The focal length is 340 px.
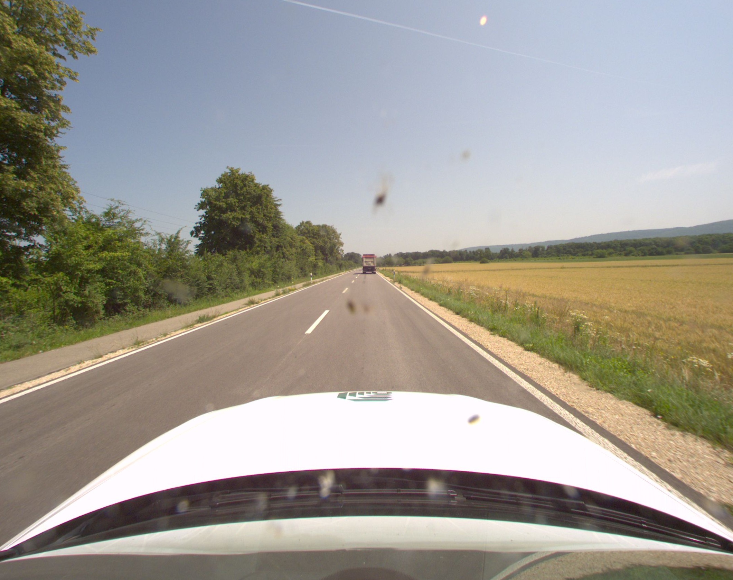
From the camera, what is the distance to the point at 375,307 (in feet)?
41.1

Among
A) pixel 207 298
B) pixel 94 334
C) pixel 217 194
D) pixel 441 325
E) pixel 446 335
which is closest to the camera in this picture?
pixel 446 335

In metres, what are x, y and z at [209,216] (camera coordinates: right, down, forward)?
(-14.94, -6.93, 31.09)

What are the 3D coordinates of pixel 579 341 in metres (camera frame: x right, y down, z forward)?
(4.16, 0.97, 6.75)

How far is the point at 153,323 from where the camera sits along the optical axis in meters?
12.8

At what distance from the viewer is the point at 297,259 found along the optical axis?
48.4 metres

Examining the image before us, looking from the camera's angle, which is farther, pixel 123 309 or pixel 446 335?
pixel 123 309

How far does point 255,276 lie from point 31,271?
719 inches

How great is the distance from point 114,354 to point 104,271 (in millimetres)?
6969

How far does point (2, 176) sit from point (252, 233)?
76.4 ft

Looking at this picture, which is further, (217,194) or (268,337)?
(217,194)

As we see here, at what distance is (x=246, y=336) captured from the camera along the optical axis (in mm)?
7788

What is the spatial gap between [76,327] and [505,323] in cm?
1321

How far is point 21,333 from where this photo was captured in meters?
9.53

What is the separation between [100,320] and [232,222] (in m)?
21.3

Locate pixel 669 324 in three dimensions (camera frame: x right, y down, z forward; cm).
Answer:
(717, 78, 819)

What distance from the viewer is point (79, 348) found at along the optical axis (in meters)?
8.55

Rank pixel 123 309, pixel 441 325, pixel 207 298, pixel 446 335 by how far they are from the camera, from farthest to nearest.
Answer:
pixel 207 298
pixel 123 309
pixel 441 325
pixel 446 335

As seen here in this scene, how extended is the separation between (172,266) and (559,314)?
645 inches

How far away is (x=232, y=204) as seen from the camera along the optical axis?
31821mm

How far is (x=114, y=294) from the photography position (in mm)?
12588

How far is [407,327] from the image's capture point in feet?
28.1

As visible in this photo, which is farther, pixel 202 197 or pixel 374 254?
pixel 374 254
